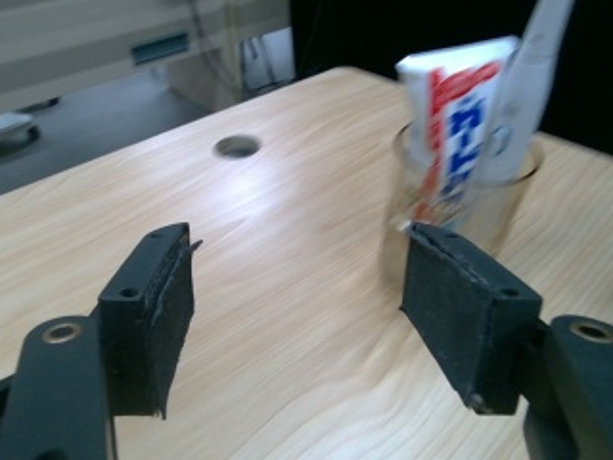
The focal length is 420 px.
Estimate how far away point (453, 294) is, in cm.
8.1
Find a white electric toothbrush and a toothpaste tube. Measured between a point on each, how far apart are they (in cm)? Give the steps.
White electric toothbrush: at (525, 87), depth ≈ 20.0 cm
Toothpaste tube: at (453, 75), depth ≈ 19.8 cm
Gap across the image ≈ 3.7 cm
Depth gap = 20.0 - 19.8 = 0.2 cm
Straight-line distance = sqrt(gap across the image^2 + depth gap^2) = sqrt(3.7^2 + 0.2^2) = 3.7 cm
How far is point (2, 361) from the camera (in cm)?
26.3
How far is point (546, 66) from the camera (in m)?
0.19
